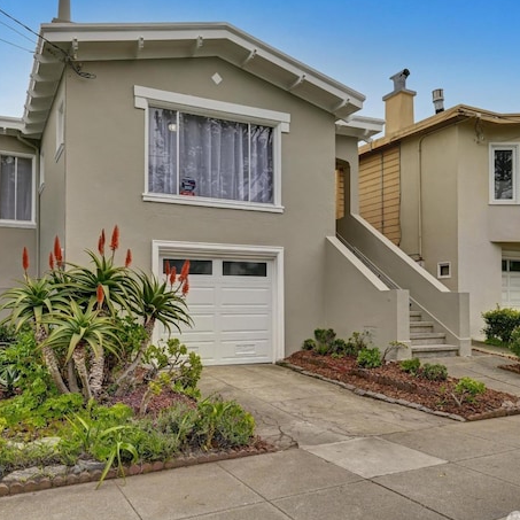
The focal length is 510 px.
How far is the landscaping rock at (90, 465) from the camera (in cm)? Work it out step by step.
Edges: (72, 468), (104, 466)
Real size ≈ 26.4 cm
Apparent size = √((104 − 72)² + (468 − 466)²) = 32 px
Depth = focal length × real size / apparent size = 510 × 26.4 / 32 = 420.8 cm
